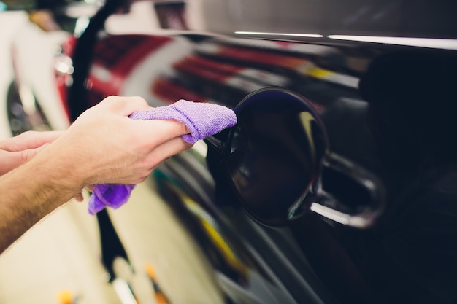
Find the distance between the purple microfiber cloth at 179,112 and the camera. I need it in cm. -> 56.0
